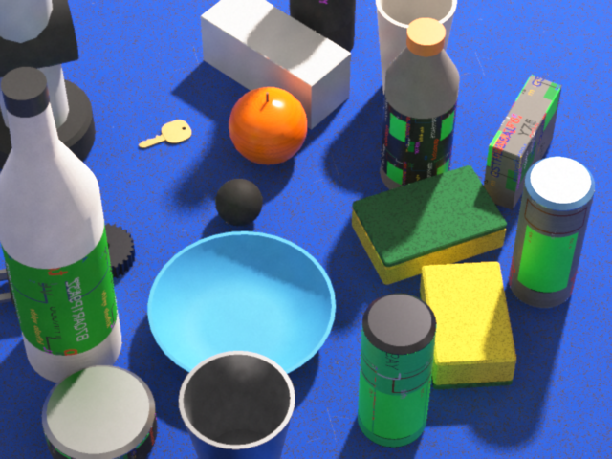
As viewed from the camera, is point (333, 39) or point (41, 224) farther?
point (333, 39)

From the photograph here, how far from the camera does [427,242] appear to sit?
4.379 ft

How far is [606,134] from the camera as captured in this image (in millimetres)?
1449

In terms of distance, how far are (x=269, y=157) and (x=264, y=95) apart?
53mm

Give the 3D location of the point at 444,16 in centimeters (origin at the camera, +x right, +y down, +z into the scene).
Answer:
(12.0, -18.5, 142.5)

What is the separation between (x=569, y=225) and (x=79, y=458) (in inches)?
15.99

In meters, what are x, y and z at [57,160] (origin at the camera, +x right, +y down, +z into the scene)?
(-0.170, -0.047, 1.120)

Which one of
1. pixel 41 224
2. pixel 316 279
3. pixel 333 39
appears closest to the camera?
pixel 41 224

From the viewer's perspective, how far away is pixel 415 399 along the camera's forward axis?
1199mm

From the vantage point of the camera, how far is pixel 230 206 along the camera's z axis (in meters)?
1.355

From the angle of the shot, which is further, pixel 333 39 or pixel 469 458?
pixel 333 39

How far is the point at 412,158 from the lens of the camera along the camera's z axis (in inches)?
53.63

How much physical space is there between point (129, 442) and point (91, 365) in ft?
0.289

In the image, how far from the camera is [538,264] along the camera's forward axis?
1283mm

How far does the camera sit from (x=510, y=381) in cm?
128.0

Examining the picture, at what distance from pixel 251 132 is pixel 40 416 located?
11.82 inches

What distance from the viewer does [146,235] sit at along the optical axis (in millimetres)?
1377
